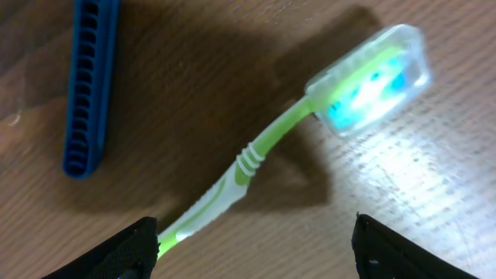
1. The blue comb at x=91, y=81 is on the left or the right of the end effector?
Left
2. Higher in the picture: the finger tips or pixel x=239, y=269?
The finger tips
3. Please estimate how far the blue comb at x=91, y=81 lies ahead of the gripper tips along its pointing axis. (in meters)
0.017 metres
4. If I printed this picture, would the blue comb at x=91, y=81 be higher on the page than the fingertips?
Yes
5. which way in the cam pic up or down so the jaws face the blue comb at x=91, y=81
Up
